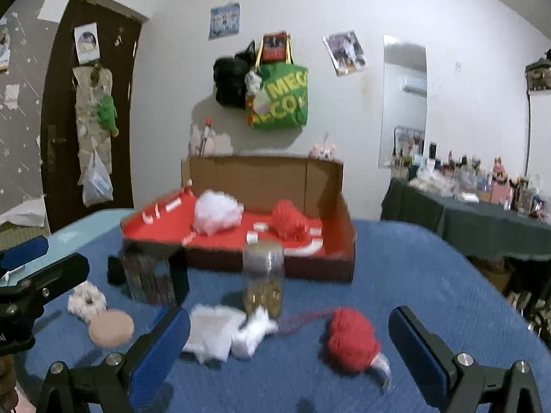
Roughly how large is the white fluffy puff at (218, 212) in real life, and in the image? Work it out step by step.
Physical size ≈ 7.9 cm
Endpoints: (214, 234), (222, 192)
Apparent size = √((222 - 214)² + (234 - 192)²) = 43 px
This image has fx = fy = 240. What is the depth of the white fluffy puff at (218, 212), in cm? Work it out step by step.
Distance from the camera = focal length · physical size / apparent size = 240 · 7.9 / 43 = 44.1 cm
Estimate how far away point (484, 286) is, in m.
0.289
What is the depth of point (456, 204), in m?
0.791
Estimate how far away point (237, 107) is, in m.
1.219
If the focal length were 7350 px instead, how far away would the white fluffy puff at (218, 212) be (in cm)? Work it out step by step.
Distance from the camera = focal length · physical size / apparent size = 7350 · 7.9 / 43 = 1350.3 cm
